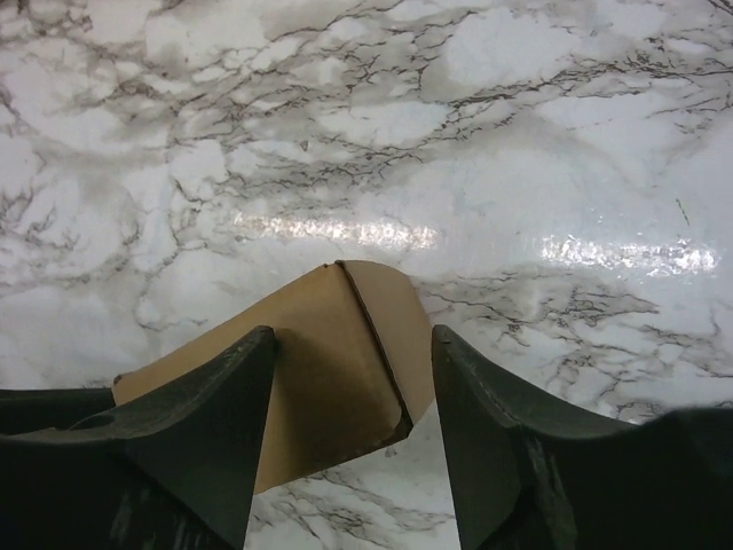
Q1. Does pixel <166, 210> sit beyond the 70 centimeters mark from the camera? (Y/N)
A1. N

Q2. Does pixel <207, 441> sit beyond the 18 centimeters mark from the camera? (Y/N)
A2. N

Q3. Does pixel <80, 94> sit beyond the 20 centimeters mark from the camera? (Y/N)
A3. Y

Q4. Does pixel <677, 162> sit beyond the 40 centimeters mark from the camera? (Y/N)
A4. N

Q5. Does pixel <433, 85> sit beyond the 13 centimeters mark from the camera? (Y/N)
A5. Y

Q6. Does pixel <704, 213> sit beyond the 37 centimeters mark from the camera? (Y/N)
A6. N

